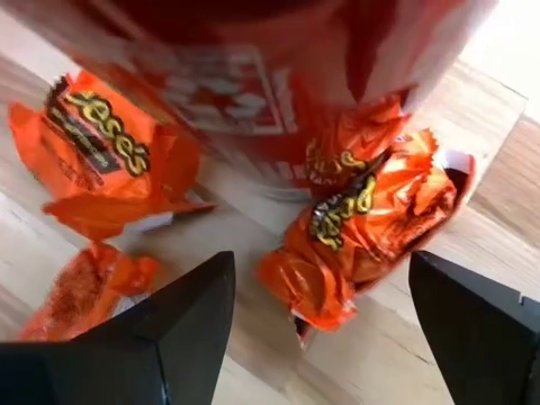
how far the orange candy packet @ <111, 159> from gripper fingers
a) 2.1 cm
b) 6.9 cm
c) 3.8 cm
Answer:
b
